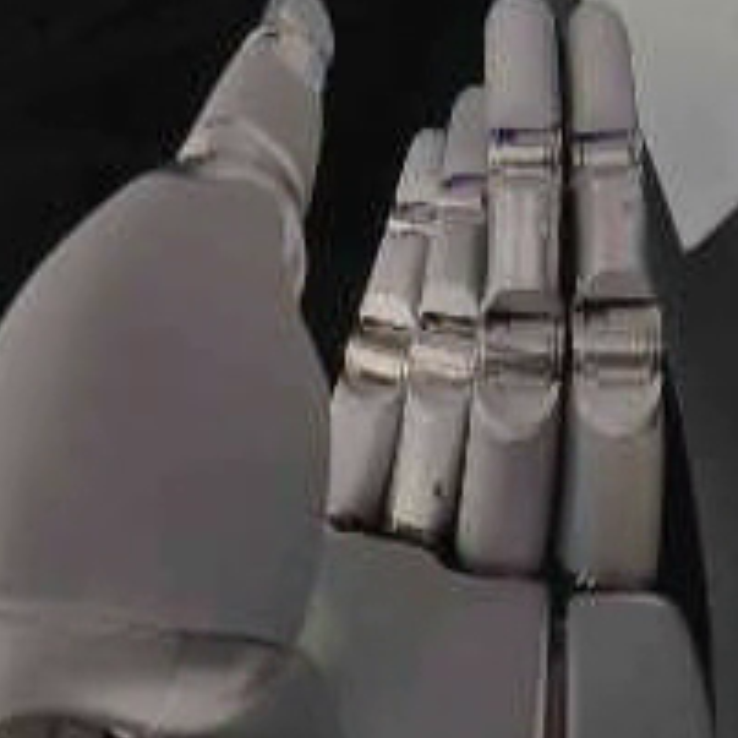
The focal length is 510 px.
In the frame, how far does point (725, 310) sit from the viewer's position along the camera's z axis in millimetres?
196

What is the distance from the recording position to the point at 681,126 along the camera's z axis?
0.574 feet

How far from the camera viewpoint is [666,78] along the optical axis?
174 mm

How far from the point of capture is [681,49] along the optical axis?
0.158 meters

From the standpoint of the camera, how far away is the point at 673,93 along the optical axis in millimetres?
173
